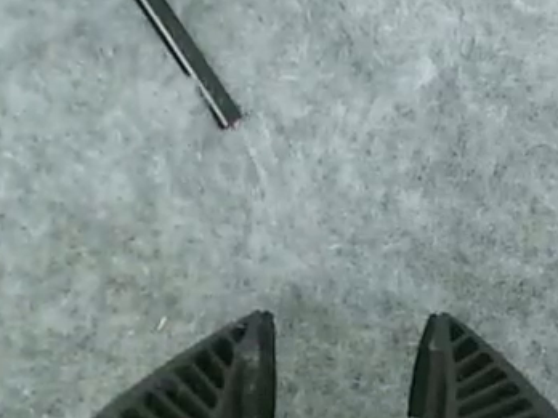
From where the picture was taken, the spot at pixel 460,72 is about 16.0 centimeters away.
The picture puts the spot at pixel 358,42 at a depth of 15.7 centimeters.
The spot at pixel 486,274 is at a depth of 15.4 centimeters.
